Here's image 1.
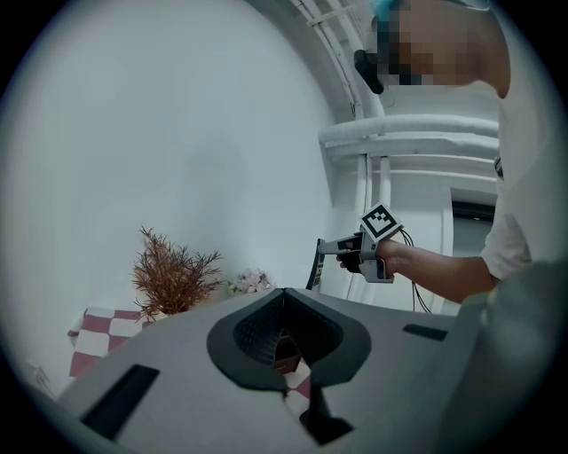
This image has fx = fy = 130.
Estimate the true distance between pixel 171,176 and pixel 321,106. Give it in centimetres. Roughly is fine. 144
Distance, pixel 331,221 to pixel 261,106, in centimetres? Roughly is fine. 116
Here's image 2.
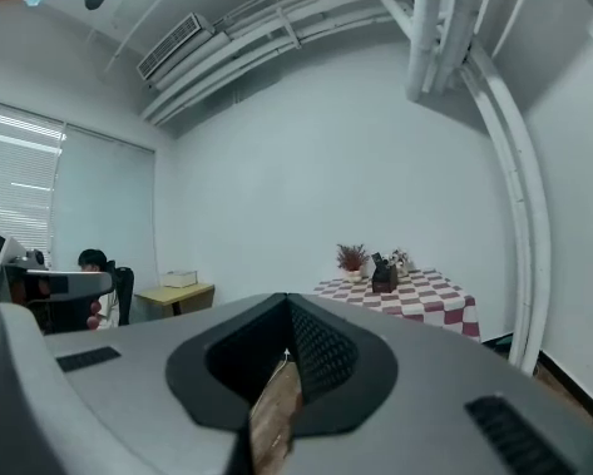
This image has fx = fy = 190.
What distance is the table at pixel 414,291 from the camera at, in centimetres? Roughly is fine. 90
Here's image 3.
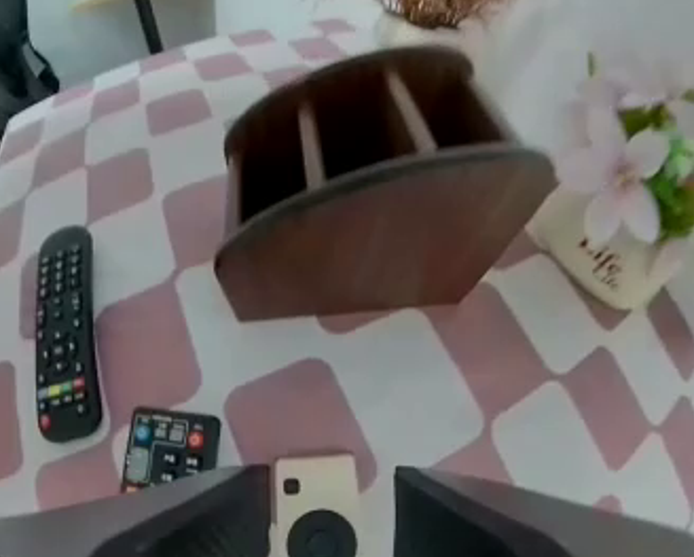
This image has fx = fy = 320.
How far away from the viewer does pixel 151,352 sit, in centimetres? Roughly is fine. 18
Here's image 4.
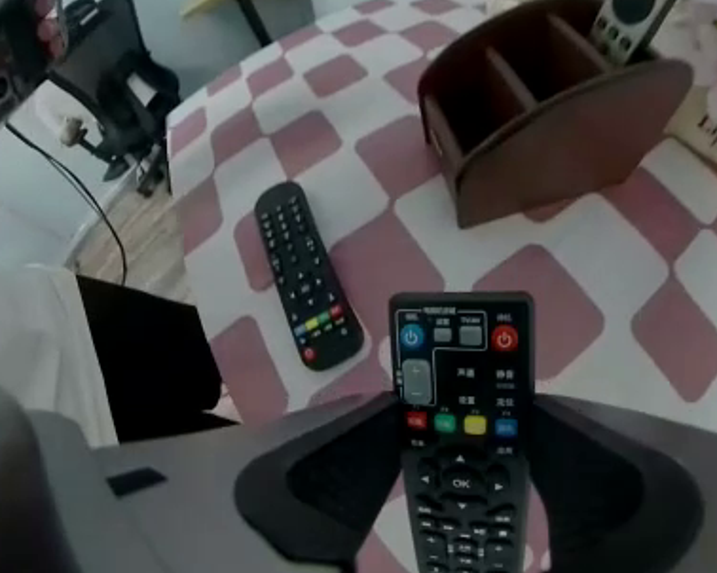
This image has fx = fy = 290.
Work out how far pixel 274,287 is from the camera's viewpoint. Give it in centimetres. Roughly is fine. 25
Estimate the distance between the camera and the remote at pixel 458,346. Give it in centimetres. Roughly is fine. 9
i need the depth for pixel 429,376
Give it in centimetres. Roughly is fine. 10
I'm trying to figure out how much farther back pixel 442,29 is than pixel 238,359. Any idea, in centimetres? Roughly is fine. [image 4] 6
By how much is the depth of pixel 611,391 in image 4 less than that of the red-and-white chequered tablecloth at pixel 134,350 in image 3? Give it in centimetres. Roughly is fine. 5
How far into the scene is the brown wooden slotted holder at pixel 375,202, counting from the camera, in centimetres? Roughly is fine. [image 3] 13
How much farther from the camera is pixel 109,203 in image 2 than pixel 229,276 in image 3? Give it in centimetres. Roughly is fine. 121
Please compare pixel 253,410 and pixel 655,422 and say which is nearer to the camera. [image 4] pixel 655,422
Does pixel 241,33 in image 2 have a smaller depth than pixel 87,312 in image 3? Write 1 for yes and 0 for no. 0
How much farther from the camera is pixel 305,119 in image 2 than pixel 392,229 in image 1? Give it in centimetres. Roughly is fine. 121
